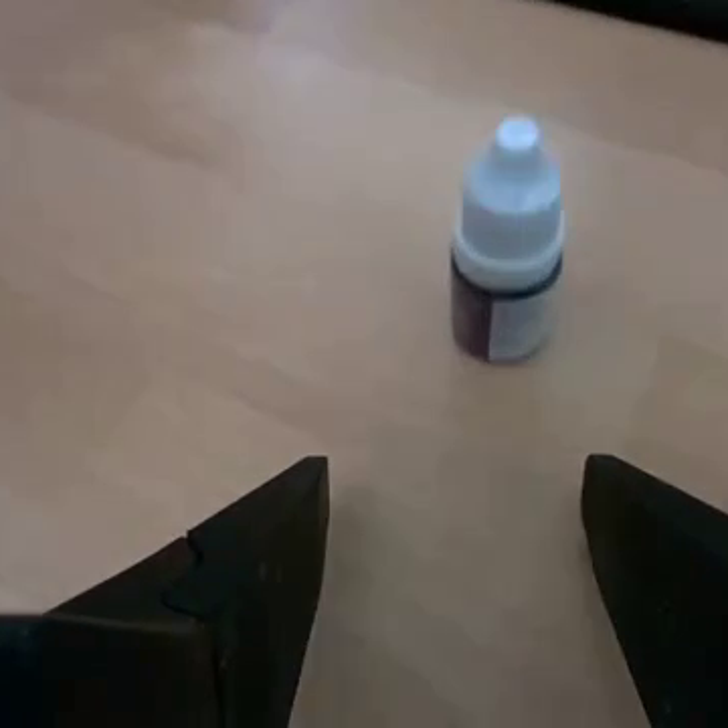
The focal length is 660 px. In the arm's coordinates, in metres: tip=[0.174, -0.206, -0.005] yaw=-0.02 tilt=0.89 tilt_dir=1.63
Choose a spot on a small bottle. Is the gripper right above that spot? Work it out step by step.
Small bottle: at (508, 241)
Going straight down, the gripper lands at: (465, 499)
Gap right in the picture ~ 0.009 m
Gap up in the picture ~ 0.027 m
Picture right, in the arm's axes = (cos(yaw), sin(yaw)) = (cos(-0.02), sin(-0.02)) = (1.000, -0.020)
Picture up, in the arm's axes = (-sin(yaw), cos(yaw)) = (0.020, 1.000)
Move = gap right * picture right + gap up * picture up = 0.009 * (1.000, -0.020) + 0.027 * (0.020, 1.000) = (0.010, 0.027) m
New position = tip + move = (0.174, -0.206) + (0.010, 0.027) = (0.184, -0.179) m
Distance to move = sqrt(0.010**2 + 0.027**2) = 0.029 m
Lined up (within 0.02 m)? 0.029 >= 0.02, so no
